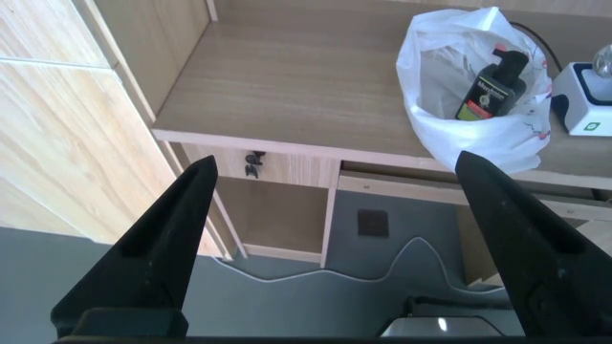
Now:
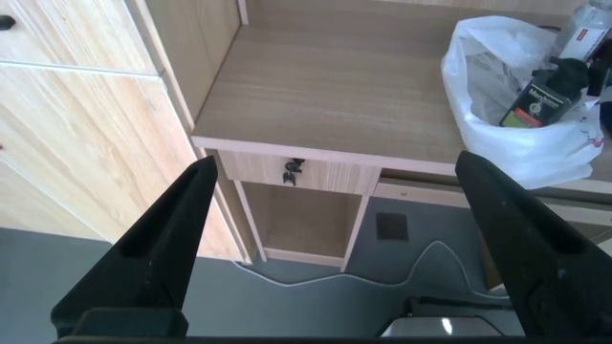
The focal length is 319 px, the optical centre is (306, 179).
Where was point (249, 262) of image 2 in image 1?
[229, 258]
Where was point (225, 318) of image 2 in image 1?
[204, 314]
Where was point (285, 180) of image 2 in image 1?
[247, 173]
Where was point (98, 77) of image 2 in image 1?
[54, 70]
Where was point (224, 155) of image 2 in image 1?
[188, 148]
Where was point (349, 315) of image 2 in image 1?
[327, 311]
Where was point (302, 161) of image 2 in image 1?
[263, 154]
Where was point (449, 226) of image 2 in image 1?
[430, 223]
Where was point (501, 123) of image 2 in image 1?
[456, 116]
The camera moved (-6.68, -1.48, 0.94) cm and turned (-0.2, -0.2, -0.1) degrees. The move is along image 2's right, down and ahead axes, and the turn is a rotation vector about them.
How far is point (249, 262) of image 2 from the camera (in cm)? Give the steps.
In image 1: (229, 258)
Lens distortion: small
Corrected for the turn = (229, 258) rotated by (0.2, 0.2, 0.1) degrees = (230, 257)
Disparity in x = 230 - 249 = -19 px
Pixels from centre = 230 - 306 = -76 px
Depth = (focal length × move right - pixels from centre × move ahead) / disparity = (319 × (-6.68) - (-76) × 0.94) / (-19) = (-2130.92 - (-71.44)) / (-19) = -2059.48 / (-19) = 108.4 cm
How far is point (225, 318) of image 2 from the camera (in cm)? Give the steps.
In image 1: (204, 314)
Lens distortion: small
Corrected for the turn = (204, 314) rotated by (0.2, 0.2, 0.1) degrees = (205, 312)
Disparity in x = 205 - 225 = -20 px
Pixels from centre = 205 - 306 = -101 px
Depth = (focal length × move right - pixels from centre × move ahead) / disparity = (319 × (-6.68) - (-101) × 0.94) / (-20) = (-2130.92 - (-94.94)) / (-20) = -2035.98 / (-20) = 101.8 cm
